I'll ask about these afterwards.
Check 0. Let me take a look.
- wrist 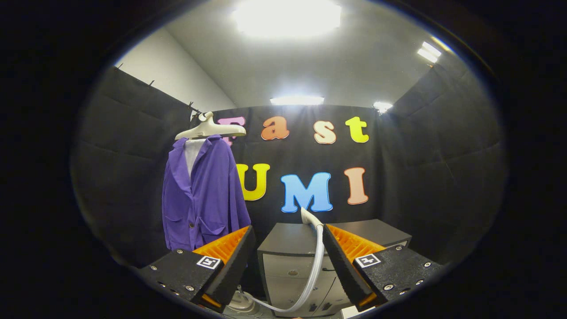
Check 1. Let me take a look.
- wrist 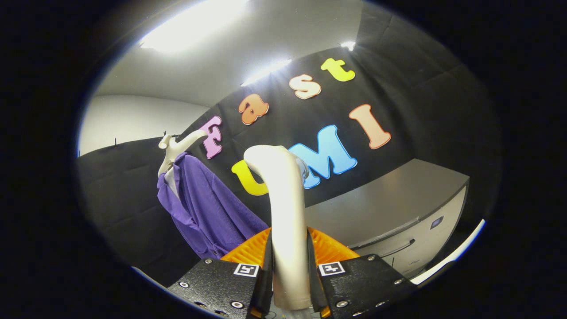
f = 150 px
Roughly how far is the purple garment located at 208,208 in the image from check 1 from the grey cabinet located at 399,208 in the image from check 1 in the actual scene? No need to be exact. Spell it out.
fifty-two centimetres
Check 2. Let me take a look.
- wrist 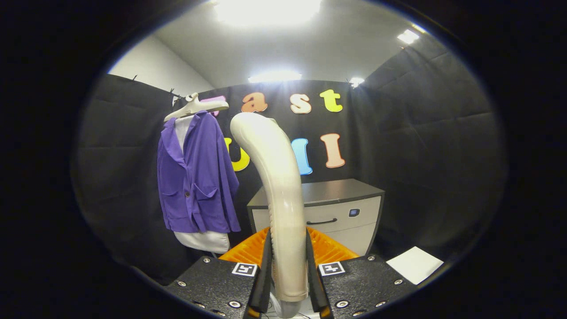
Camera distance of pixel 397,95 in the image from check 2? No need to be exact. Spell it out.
fifty-six centimetres
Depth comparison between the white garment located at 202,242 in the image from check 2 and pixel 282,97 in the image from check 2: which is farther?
pixel 282,97 in the image from check 2
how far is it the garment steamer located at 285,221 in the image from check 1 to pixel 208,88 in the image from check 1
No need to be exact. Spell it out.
three hundred sixteen centimetres
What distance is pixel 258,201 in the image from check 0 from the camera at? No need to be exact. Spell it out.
ninety-seven centimetres
